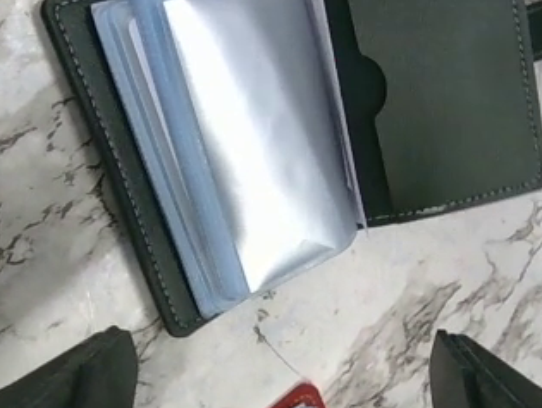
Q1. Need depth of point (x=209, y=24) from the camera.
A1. Maybe 204 mm.

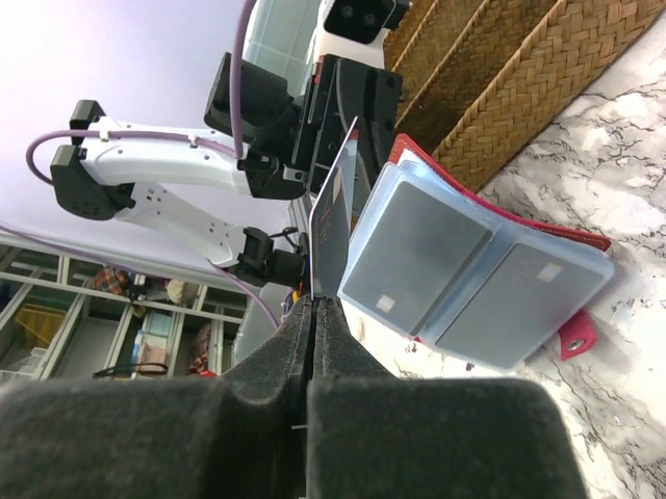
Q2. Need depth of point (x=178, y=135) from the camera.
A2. Maybe 431 mm.

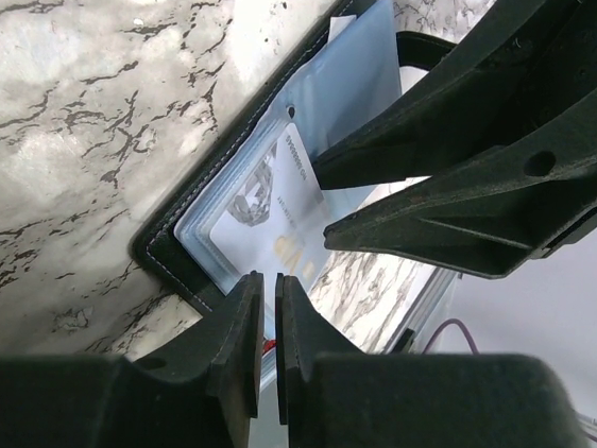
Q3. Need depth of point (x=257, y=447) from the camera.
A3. Maybe 219 mm.

